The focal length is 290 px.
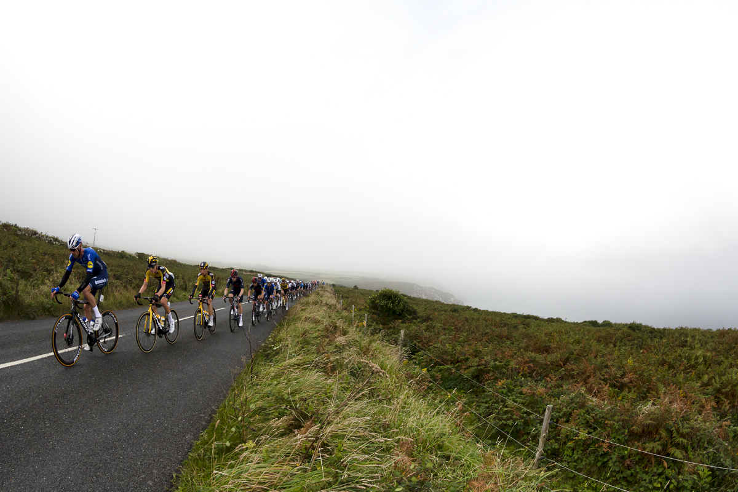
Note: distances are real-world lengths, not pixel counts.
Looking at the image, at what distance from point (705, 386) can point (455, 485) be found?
7.31 meters

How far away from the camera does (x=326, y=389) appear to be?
4.71 meters

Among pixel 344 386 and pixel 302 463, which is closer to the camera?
pixel 302 463

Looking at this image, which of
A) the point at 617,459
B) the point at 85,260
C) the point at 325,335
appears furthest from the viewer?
the point at 325,335

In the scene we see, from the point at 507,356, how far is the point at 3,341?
39.6 feet

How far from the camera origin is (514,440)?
5.07 metres

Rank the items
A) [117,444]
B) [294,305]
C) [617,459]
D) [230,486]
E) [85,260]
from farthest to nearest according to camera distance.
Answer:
[294,305]
[85,260]
[617,459]
[117,444]
[230,486]

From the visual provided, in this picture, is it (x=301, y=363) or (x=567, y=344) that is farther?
(x=567, y=344)

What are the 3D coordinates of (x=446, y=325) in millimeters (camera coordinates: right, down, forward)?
(3283, 3361, 12383)

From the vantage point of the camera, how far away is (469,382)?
7.36 metres

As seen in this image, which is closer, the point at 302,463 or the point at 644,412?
the point at 302,463

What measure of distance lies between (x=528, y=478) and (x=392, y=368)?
3524 millimetres

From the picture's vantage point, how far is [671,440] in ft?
14.5

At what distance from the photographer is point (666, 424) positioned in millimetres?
4578

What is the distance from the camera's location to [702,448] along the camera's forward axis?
434 centimetres

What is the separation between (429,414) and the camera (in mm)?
4824

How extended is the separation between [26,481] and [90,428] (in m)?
1.03

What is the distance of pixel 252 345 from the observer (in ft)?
32.8

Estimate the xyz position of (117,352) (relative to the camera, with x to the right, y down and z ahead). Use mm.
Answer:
(-5929, 2518, 6871)

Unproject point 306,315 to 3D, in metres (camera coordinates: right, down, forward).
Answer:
(-2.62, 2.93, 12.20)

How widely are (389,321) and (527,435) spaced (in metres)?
8.04

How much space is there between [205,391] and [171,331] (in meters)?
3.87

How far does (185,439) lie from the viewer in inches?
150
